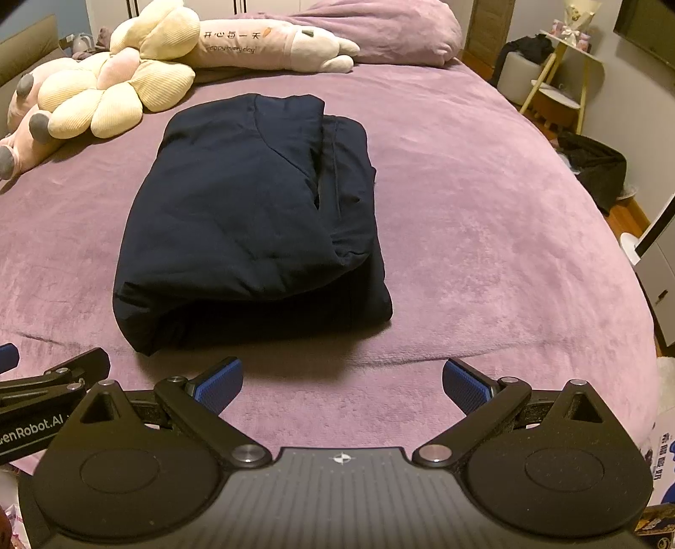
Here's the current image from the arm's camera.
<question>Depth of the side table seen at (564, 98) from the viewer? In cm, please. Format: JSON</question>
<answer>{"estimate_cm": 145.9}</answer>
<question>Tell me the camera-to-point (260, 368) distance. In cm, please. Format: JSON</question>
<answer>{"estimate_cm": 25.7}</answer>
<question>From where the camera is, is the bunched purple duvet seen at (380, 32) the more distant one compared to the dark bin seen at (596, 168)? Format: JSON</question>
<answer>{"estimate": false}</answer>
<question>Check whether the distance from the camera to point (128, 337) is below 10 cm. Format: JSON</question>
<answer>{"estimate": false}</answer>
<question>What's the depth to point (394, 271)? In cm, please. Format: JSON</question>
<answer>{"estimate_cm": 32.1}</answer>
